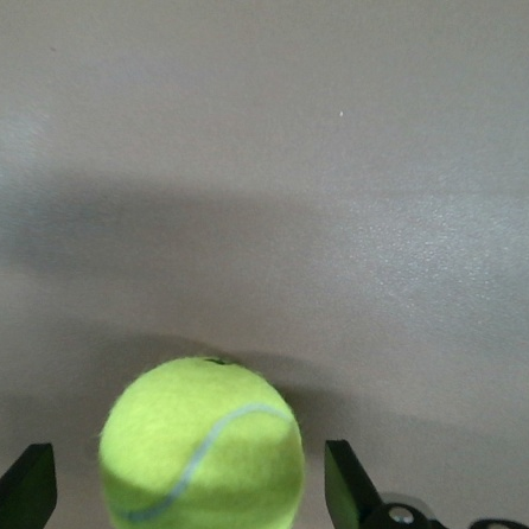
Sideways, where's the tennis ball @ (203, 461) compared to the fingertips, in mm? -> 6 to the right
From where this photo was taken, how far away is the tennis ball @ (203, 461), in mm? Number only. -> 126
